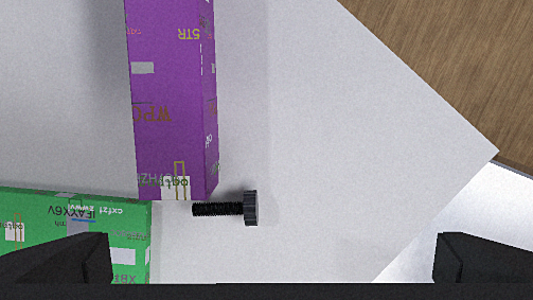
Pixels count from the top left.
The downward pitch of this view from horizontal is 81 degrees.
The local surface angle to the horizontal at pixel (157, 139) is 0 degrees.
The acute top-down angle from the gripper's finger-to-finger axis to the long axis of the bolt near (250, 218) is 2 degrees.
